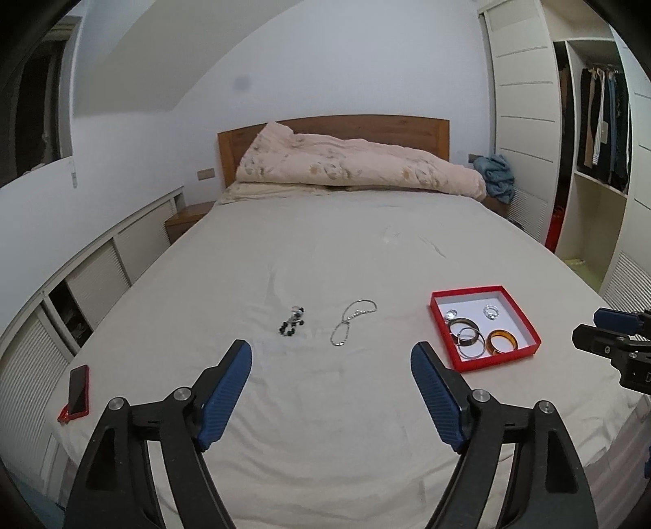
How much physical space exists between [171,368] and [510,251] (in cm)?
109.0

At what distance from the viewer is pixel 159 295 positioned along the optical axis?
25.67 inches

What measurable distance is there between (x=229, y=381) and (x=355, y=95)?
201.3cm

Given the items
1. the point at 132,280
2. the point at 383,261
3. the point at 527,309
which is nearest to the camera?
the point at 527,309

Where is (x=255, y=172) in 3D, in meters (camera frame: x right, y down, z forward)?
(-0.478, -0.667, 1.454)

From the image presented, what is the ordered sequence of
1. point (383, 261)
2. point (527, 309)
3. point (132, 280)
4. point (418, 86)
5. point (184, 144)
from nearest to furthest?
point (527, 309)
point (383, 261)
point (132, 280)
point (418, 86)
point (184, 144)

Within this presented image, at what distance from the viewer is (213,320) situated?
1.792ft

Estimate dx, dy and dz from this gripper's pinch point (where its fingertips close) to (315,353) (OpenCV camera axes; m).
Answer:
(-0.027, 0.109, 0.323)

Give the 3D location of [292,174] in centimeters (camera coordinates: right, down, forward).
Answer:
(-23.2, -62.9, 143.9)

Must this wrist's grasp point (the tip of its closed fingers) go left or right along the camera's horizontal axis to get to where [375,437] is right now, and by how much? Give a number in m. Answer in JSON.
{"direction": "right", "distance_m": 0.065}

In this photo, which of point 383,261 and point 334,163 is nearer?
point 383,261

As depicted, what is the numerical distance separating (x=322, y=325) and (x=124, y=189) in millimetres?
1584

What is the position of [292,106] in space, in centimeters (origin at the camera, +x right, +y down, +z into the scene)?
(-28.6, -128.4, 156.5)

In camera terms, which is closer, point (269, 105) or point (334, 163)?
point (334, 163)

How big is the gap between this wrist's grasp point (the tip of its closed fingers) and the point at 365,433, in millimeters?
270

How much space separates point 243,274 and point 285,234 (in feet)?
0.983

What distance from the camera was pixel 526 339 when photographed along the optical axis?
1.321 feet

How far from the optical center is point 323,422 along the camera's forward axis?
1.088 feet

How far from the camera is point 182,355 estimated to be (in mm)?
449

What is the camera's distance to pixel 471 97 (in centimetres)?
143.6

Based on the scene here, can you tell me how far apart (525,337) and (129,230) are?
6.493 feet

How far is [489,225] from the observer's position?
967mm

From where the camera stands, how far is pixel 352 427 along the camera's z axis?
32.1 centimetres

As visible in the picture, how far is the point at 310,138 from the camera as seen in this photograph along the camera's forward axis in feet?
5.213

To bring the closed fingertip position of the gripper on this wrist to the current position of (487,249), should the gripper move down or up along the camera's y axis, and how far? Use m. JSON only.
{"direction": "up", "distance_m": 0.134}

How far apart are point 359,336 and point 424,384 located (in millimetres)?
397

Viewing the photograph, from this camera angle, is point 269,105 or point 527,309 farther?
point 269,105
